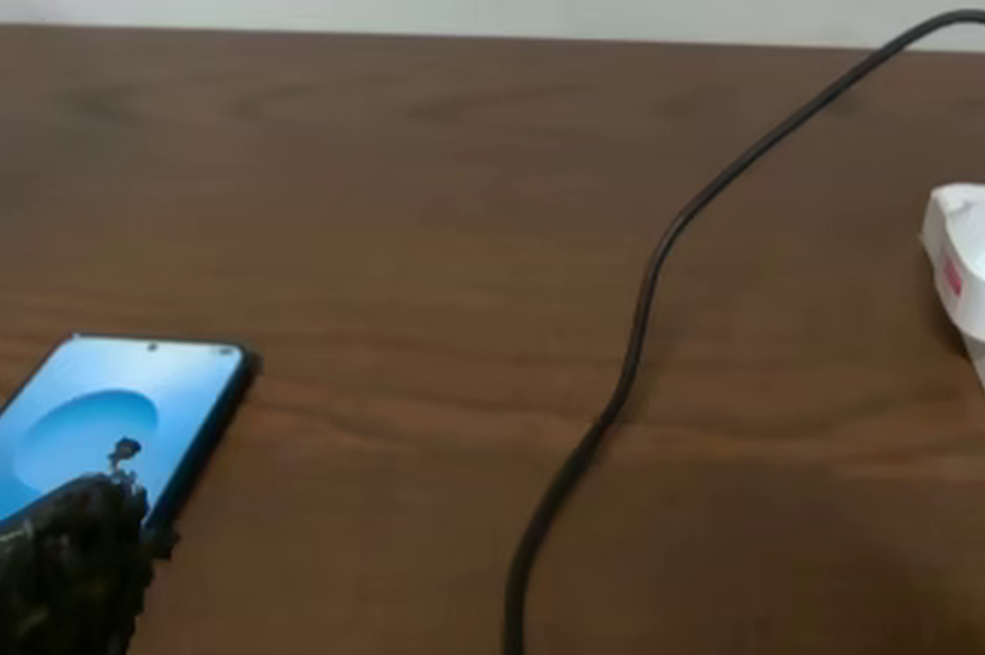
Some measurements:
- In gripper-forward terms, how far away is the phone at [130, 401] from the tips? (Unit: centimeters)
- 19.6 centimeters
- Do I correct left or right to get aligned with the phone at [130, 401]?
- left
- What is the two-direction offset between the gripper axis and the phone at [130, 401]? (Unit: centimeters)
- left 15.7 centimeters, then down 12.9 centimeters
